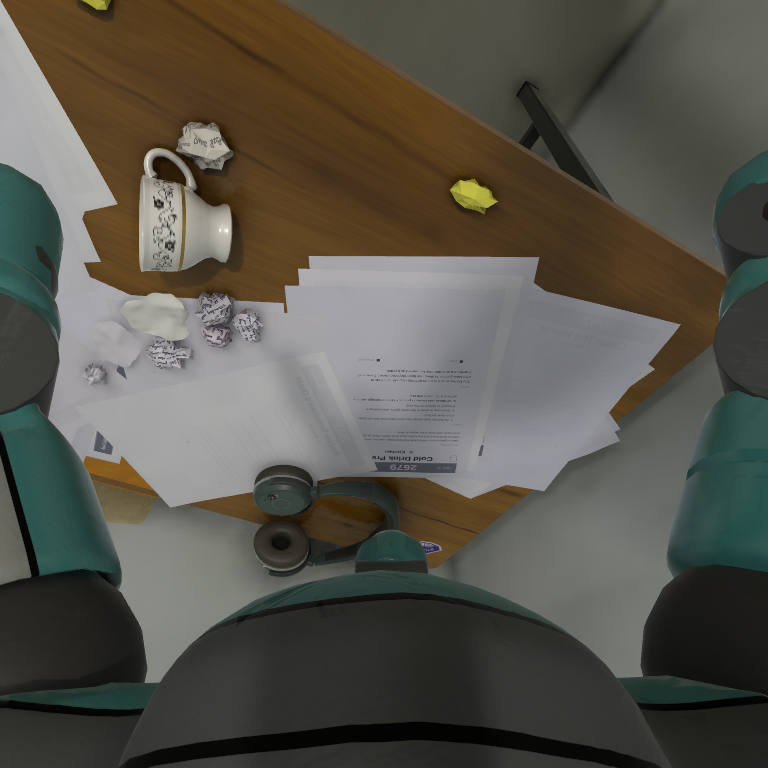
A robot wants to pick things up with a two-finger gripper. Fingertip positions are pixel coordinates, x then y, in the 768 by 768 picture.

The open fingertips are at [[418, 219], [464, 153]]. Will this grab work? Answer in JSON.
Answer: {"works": false, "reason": "slips"}

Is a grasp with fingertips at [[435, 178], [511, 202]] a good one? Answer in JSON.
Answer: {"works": true}

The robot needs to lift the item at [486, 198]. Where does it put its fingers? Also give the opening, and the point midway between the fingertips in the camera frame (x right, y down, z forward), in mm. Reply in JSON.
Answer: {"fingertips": [[460, 215], [485, 169]], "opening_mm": 43, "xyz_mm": [74, -158, 466]}

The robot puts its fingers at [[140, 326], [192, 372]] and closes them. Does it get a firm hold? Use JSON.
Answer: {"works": true}

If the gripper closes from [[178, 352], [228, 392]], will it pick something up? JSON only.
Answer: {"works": false, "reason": "finger_hits_object"}

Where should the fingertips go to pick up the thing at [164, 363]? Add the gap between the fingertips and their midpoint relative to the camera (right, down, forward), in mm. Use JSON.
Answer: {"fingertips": [[137, 335], [200, 358]], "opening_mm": 64, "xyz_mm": [-218, -37, 572]}

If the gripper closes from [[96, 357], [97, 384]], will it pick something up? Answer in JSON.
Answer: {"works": true}

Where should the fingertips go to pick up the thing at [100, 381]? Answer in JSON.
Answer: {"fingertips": [[75, 362], [117, 379]]}

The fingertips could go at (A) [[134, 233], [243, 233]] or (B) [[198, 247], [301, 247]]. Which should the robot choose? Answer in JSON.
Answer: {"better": "A", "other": "finger_hits_object"}

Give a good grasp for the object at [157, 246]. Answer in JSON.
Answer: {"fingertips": [[168, 178], [183, 273]]}

